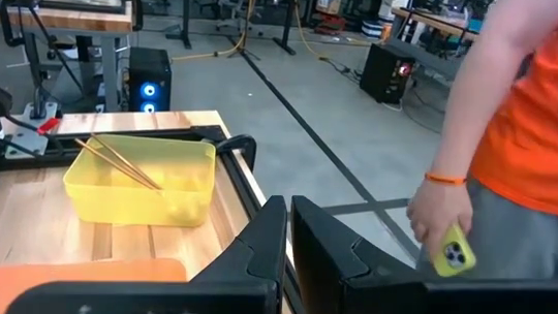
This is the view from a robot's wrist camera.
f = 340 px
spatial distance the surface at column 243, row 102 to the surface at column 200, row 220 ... 2.55 metres
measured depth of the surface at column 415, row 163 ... 2.52 metres
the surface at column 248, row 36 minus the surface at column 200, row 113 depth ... 4.12 metres
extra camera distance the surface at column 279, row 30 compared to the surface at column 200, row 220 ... 4.53 metres
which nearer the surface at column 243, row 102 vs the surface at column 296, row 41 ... the surface at column 243, row 102
